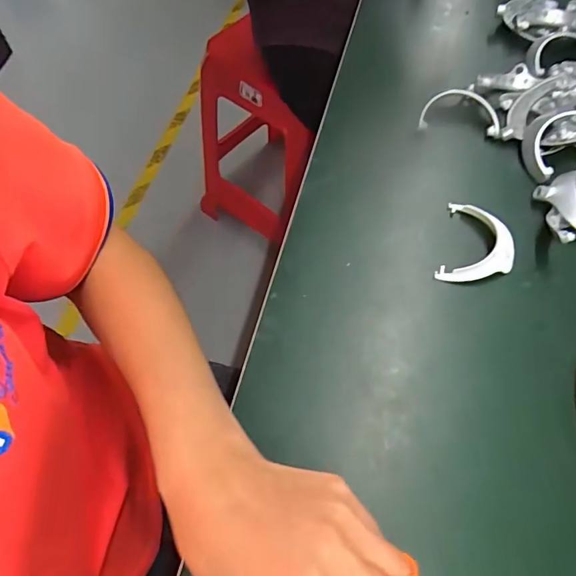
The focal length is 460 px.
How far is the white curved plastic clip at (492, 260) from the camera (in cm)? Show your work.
Edges: (435, 271), (511, 270)
Physical size ≈ 5.5 cm
Size in pixels = √((511 - 435)² + (271 - 270)²) = 76 px
Depth = focal length × physical size / size in pixels = 460 × 5.5 / 76 = 33.3 cm
